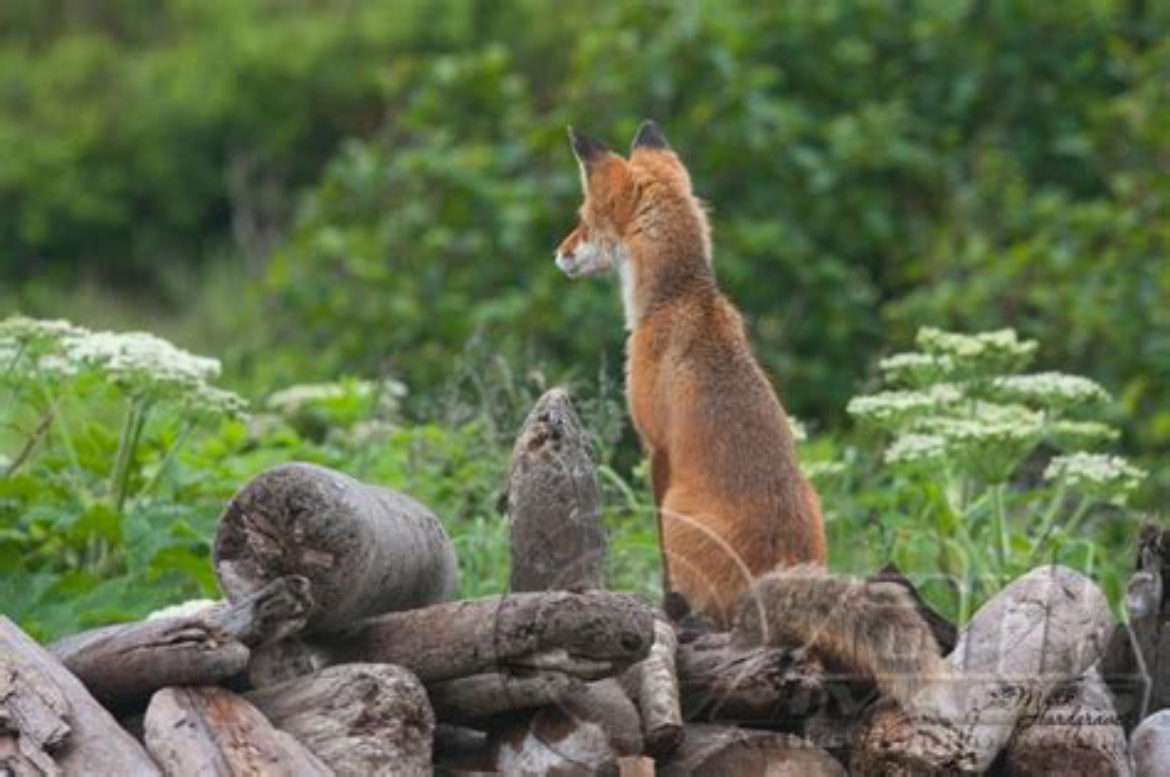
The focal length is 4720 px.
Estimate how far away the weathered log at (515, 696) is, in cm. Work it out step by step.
Edges: (435, 711), (583, 681)
Actual size ≈ 27.6 cm
Size in pixels = √((583 - 435)² + (711 - 681)²) = 151 px
Depth = focal length · actual size / size in pixels = 4720 · 27.6 / 151 = 862.7 cm
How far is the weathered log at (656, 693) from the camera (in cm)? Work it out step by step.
Edges: (657, 611), (665, 757)
Actual size ≈ 27.7 cm
Size in pixels = √((665 - 657)² + (757 - 611)²) = 146 px
Depth = focal length · actual size / size in pixels = 4720 · 27.7 / 146 = 895.5 cm
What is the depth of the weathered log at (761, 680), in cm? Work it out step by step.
Edges: (679, 679), (826, 692)
Actual size ≈ 28.9 cm
Size in pixels = √((826 - 679)² + (692 - 679)²) = 148 px
Depth = focal length · actual size / size in pixels = 4720 · 28.9 / 148 = 921.7 cm
